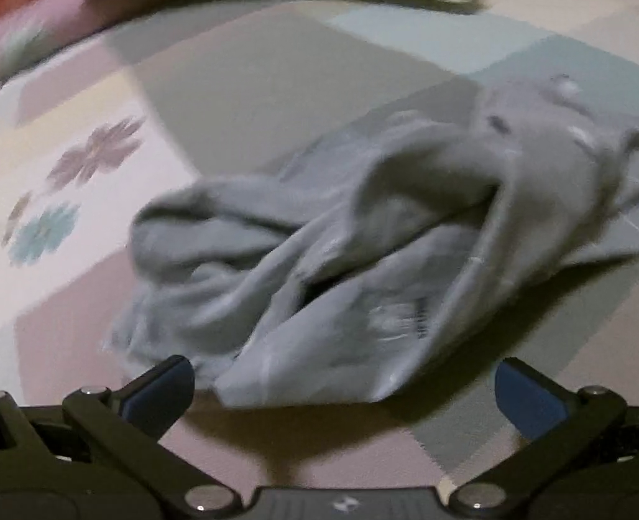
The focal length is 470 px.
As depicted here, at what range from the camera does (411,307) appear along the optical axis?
0.543 ft

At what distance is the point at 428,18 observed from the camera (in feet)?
1.638

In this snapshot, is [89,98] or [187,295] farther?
[89,98]

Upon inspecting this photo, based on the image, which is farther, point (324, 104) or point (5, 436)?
point (324, 104)

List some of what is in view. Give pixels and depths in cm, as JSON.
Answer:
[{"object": "patchwork bed", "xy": [258, 81], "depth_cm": 43.5}, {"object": "crumpled grey garment", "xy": [413, 231], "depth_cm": 16.4}]

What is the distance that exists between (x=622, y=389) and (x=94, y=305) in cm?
29.8

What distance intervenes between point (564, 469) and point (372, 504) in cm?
3.4

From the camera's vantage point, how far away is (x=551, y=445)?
0.071m

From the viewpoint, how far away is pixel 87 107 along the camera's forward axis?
488mm

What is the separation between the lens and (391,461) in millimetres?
179

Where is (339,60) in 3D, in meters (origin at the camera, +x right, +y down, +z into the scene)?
(0.018, -0.201, 0.439)

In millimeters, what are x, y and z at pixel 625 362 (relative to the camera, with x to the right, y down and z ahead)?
(146, 50, 184)

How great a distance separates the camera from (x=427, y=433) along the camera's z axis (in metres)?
0.184

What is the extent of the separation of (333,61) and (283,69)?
0.051m

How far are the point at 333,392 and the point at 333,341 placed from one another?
0.019 meters

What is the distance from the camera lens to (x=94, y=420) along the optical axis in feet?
0.271

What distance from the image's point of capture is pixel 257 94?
16.30 inches
